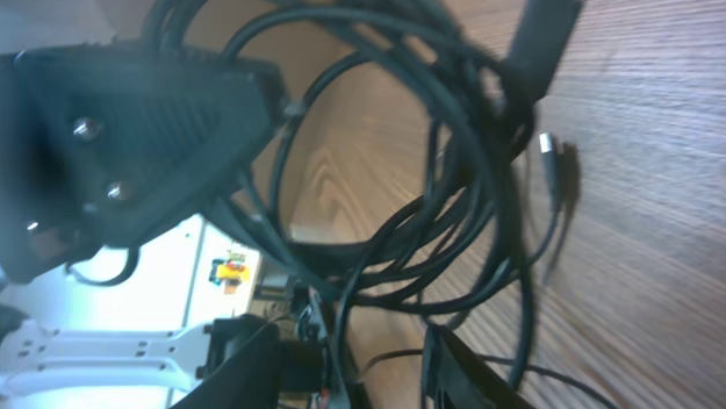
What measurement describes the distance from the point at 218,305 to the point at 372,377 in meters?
2.310

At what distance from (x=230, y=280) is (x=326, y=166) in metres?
1.803

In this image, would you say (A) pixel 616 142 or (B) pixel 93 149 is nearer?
(B) pixel 93 149

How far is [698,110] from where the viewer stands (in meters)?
0.173

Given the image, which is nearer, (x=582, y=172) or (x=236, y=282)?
(x=582, y=172)

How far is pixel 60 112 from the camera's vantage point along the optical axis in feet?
0.353

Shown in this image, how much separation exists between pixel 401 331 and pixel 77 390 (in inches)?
13.00

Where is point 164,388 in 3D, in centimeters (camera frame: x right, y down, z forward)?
(-20.3, 18.9, 38.0)

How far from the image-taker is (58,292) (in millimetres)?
2228

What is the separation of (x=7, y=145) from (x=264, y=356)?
10.6 cm

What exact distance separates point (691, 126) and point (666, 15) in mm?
64

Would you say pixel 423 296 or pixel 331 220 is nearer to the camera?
pixel 423 296

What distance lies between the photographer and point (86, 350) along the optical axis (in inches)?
14.50

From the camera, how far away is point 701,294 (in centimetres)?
15.9

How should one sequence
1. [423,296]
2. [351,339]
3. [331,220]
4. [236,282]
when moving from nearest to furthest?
1. [423,296]
2. [351,339]
3. [331,220]
4. [236,282]

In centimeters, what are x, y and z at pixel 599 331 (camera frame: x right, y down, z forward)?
(12.2, 6.6, 19.5)

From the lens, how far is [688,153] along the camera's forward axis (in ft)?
0.568

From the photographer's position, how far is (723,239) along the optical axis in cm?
15.6

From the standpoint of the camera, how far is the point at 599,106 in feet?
0.719

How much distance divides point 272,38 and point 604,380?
821 mm

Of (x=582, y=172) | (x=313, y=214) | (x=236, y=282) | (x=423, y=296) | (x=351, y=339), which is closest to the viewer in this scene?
(x=582, y=172)

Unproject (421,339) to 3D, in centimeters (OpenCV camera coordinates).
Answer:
(5.2, 12.2, 33.9)

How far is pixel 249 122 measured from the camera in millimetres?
95
